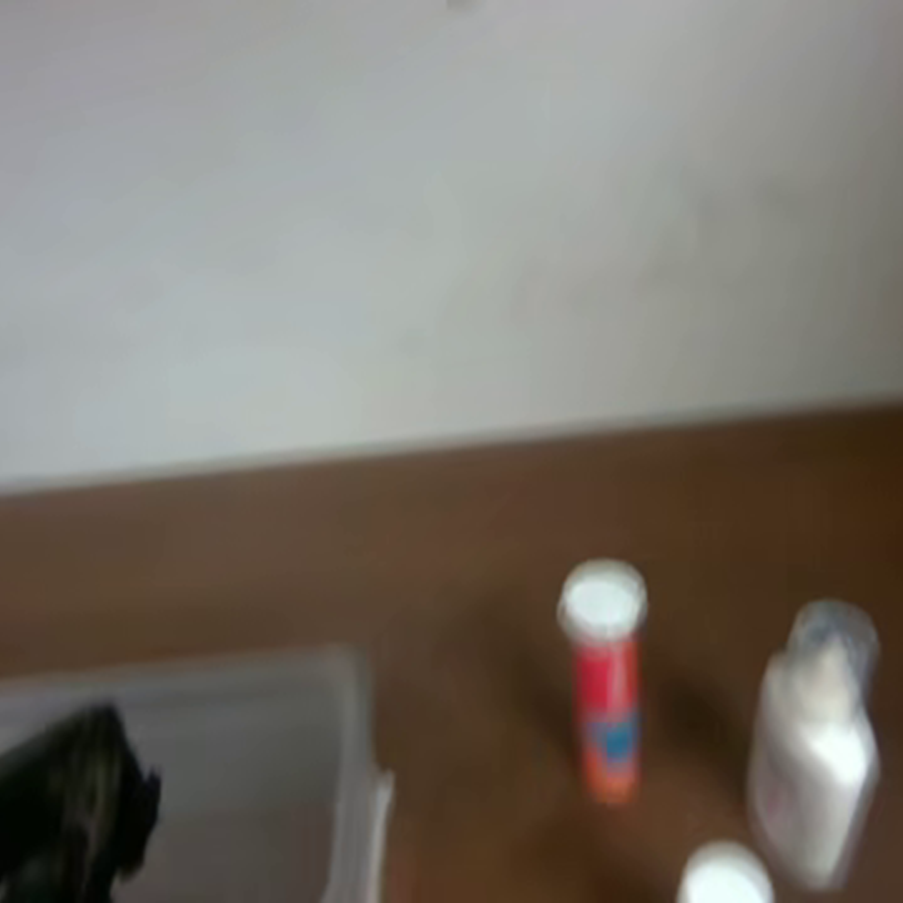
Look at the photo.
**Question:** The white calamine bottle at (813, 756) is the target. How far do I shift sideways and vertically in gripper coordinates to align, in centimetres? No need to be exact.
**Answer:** The gripper should go 12 cm right and 17 cm down.

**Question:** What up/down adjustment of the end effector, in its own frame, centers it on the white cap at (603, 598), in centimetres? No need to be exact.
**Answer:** In gripper coordinates, the vertical correction needed to align with the white cap at (603, 598) is 13 cm down.

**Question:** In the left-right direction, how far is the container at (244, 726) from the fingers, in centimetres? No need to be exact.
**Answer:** Should be 14 cm left.

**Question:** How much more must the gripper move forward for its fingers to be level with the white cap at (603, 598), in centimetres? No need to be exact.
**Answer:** Close to 21 cm.

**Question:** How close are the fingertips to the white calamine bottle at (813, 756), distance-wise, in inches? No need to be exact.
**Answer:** approx 11 in

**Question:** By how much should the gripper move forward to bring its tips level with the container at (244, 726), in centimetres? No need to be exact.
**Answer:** Something like 23 cm.

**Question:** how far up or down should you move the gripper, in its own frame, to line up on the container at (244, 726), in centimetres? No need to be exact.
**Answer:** The up/down move of the end effector in its own frame that lines it up with the container at (244, 726) is 22 cm down.

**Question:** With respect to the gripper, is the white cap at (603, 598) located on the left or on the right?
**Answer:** Right, that's it.

